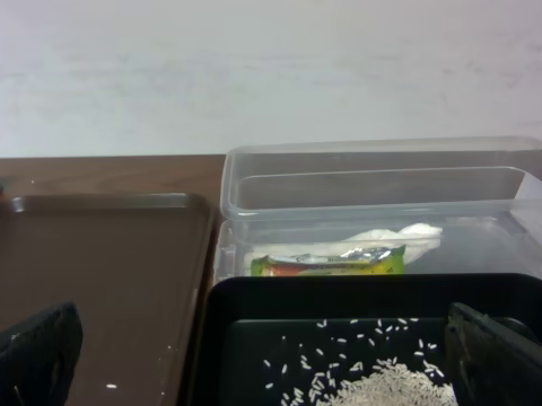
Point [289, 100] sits 57.5 cm from the camera.
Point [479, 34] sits 53.0 cm from the camera.
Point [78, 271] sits 36.2 cm from the camera.
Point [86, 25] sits 52.2 cm from the camera.
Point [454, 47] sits 53.8 cm from the camera.
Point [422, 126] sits 59.4 cm from the camera.
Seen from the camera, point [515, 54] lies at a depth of 54.3 cm.
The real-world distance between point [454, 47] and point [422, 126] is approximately 12.0 cm.
